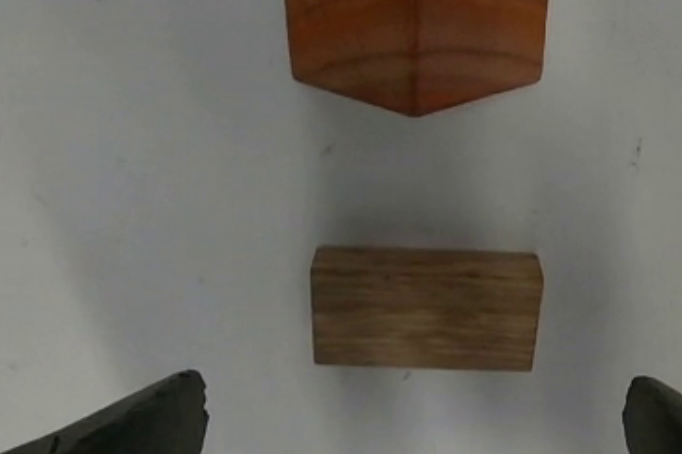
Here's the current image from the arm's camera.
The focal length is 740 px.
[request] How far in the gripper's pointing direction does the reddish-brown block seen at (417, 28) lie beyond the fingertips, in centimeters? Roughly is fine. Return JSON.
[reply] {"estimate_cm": 5}
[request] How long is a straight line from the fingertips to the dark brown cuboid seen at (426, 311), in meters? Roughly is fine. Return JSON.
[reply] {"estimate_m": 0.04}
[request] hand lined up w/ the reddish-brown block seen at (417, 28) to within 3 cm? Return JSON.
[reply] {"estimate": false}
